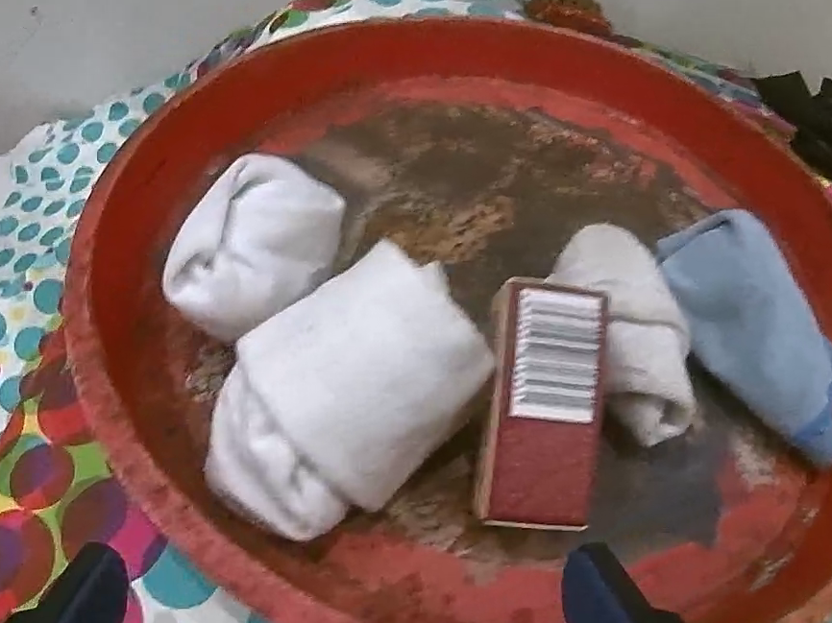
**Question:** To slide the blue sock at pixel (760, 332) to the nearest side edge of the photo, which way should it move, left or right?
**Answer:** right

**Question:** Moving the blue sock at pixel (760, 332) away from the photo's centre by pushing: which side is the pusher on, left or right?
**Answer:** left

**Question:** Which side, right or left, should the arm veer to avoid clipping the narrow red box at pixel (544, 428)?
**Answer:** left

